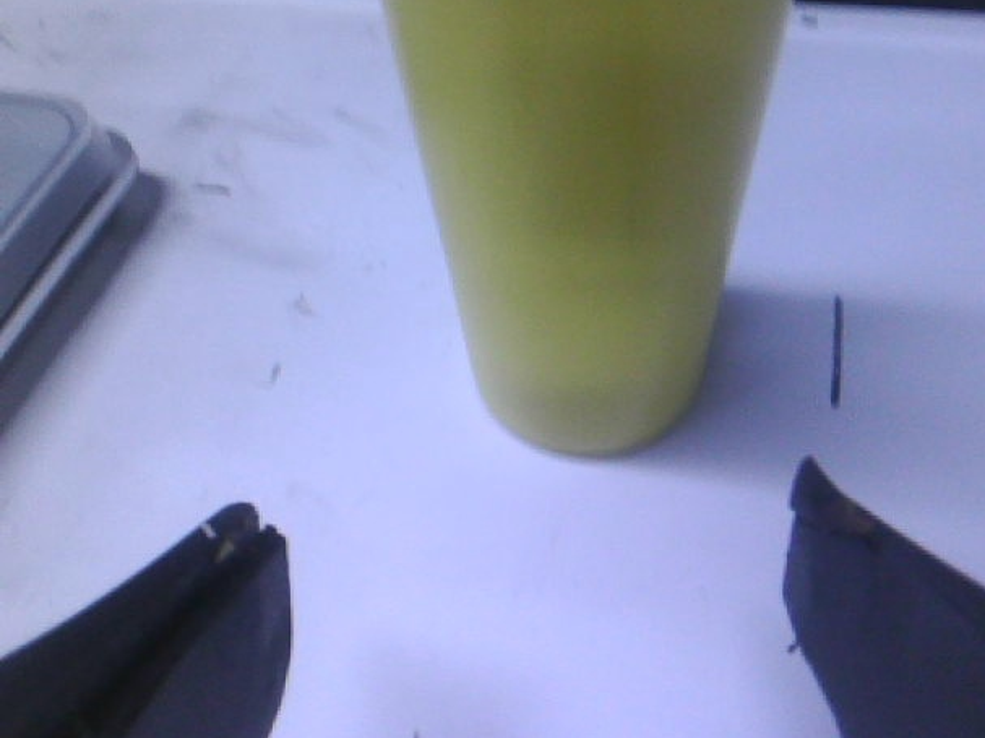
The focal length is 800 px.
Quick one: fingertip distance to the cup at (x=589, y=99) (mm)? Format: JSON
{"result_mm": 66}
